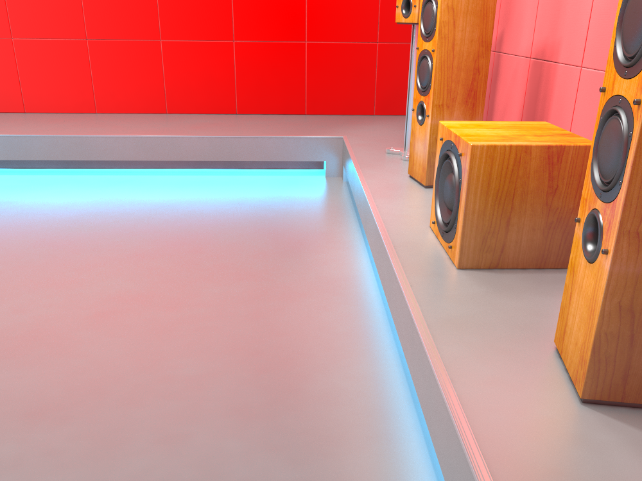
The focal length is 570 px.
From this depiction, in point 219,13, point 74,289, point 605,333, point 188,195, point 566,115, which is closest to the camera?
point 605,333

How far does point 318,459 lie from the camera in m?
1.26

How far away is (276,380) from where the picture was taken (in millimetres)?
1534

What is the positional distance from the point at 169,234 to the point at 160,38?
197cm

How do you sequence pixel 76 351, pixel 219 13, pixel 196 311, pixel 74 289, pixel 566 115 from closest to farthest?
1. pixel 76 351
2. pixel 196 311
3. pixel 74 289
4. pixel 566 115
5. pixel 219 13

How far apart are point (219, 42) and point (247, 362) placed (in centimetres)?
292

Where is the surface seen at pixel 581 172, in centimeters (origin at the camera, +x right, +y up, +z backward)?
(70, 18, -153)

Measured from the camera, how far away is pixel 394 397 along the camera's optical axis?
57.9 inches

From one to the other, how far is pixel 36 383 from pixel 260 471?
27.2 inches

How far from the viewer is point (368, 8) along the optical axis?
389 centimetres

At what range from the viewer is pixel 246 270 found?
219 centimetres

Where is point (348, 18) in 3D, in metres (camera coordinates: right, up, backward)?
(0.19, 1.52, -3.91)

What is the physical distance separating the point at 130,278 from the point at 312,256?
2.34ft

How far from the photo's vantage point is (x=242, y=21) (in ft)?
12.8

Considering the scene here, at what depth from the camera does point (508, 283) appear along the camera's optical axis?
1.54m

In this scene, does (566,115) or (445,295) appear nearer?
(445,295)

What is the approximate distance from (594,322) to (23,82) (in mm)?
4115

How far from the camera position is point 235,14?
387 cm

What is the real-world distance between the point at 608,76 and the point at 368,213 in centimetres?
124

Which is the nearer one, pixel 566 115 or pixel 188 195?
pixel 566 115

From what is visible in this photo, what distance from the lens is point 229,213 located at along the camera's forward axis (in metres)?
2.83

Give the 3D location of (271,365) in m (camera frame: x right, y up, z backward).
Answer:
(-0.14, -0.35, -1.60)

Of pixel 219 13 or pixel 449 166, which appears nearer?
pixel 449 166
